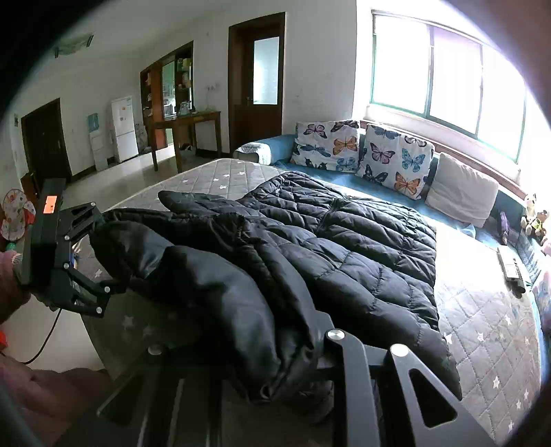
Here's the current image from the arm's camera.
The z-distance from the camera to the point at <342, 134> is 144.5 cm.
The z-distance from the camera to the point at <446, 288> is 26.9 cm.
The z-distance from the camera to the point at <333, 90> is 144.9 cm.
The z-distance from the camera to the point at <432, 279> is 25.0 cm.
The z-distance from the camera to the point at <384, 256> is 28.6 cm.
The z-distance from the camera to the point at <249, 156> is 136.6 cm.
